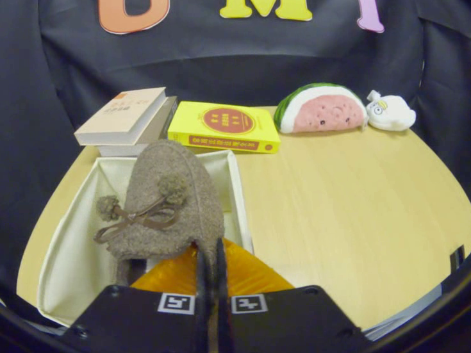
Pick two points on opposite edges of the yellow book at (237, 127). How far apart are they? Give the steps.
Physical size ≈ 26.6 cm
Edge pixels: (171, 121), (277, 132)
Apparent size = √((277 − 171)² + (132 − 121)²) = 107 px
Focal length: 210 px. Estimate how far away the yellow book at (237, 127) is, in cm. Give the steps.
Distance from the camera = focal length × physical size / apparent size = 210 × 26.6 / 107 = 52.2 cm
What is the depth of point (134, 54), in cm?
68.3
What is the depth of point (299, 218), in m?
0.332
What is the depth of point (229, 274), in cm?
9.0
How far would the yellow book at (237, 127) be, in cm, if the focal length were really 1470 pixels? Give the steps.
Distance from the camera = focal length × physical size / apparent size = 1470 × 26.6 / 107 = 365.4 cm
